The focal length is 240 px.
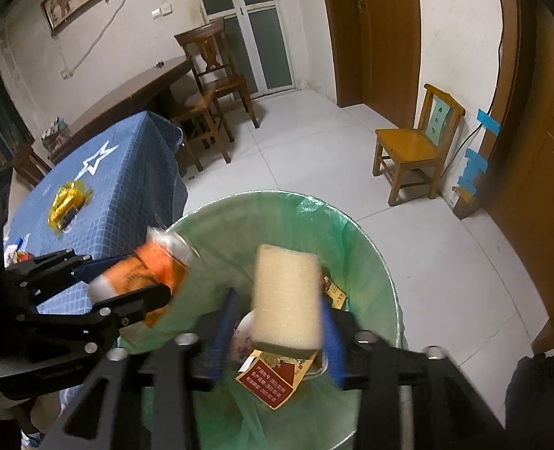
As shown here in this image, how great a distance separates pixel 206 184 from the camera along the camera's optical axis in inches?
48.96

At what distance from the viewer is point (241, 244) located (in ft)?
0.709

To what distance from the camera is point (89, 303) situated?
160mm

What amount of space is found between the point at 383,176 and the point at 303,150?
1.522 ft

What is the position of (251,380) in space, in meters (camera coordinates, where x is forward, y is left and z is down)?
(0.147, 0.019, 0.114)

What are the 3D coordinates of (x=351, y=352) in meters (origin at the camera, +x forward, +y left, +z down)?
(0.073, -0.027, 0.045)

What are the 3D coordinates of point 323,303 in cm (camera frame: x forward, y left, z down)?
(10.7, -2.2, 3.7)

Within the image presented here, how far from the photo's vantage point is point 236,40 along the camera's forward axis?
142.9 cm

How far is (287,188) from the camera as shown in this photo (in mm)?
1116

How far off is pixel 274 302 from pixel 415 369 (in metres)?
0.069

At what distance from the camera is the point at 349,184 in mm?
1056

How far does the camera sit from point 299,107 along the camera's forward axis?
1645 mm

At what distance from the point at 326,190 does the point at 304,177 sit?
13.7 centimetres

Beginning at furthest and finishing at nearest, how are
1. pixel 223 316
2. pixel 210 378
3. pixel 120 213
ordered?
pixel 120 213
pixel 223 316
pixel 210 378

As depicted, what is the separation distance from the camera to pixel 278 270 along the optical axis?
11.9 centimetres

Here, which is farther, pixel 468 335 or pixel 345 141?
pixel 345 141

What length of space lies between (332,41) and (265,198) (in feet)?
5.238

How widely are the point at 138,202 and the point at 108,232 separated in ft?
0.276

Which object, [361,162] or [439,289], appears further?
[361,162]

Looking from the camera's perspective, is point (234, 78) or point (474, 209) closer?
point (474, 209)

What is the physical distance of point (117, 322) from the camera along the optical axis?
0.301 ft

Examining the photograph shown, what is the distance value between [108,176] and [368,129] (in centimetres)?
141.2

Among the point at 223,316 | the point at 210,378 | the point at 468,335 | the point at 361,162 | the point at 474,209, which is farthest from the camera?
the point at 361,162
